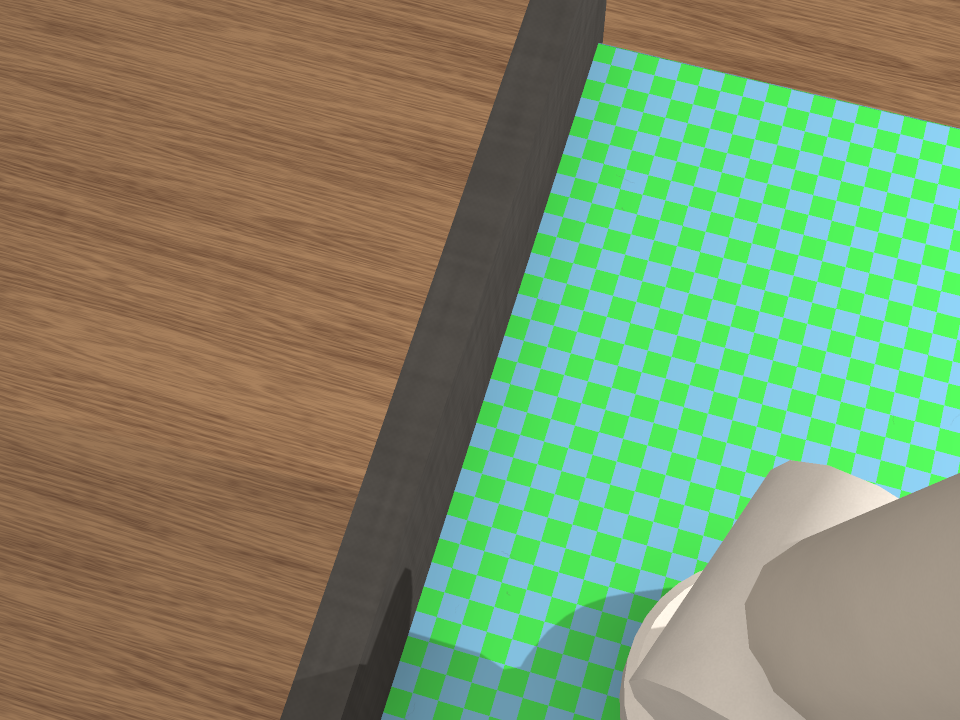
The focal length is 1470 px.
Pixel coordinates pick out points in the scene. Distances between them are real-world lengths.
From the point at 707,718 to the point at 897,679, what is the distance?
0.105 m

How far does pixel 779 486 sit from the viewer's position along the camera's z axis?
485 mm

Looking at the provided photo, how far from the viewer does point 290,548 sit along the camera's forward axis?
1.586 metres

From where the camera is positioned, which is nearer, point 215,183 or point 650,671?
point 650,671

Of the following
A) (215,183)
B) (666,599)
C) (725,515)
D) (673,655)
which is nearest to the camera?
(673,655)

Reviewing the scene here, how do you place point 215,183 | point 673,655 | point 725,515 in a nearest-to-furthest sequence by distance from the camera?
point 673,655 → point 725,515 → point 215,183

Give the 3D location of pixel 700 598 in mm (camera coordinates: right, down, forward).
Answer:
(71, 76, 472)

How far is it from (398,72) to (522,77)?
4.085 ft

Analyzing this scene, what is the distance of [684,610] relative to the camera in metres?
0.478

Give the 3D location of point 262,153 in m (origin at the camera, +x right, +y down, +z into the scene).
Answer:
(-0.262, -0.249, 1.778)

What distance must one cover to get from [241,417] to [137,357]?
144 millimetres

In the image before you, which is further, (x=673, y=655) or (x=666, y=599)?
(x=666, y=599)

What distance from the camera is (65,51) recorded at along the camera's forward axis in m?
1.841

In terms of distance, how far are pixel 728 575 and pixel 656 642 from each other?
3.5cm

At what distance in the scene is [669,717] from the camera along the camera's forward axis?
0.487 m

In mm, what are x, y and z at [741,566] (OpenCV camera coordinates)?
(83, 66, 469)

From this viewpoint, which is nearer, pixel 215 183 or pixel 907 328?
pixel 907 328

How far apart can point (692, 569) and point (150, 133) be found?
1318 millimetres

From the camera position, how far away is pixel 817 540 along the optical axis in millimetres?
428

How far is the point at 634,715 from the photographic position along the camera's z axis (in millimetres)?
568

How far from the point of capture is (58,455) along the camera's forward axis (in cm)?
163.3

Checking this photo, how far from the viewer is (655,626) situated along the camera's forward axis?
1.903ft

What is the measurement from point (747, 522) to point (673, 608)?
109 millimetres
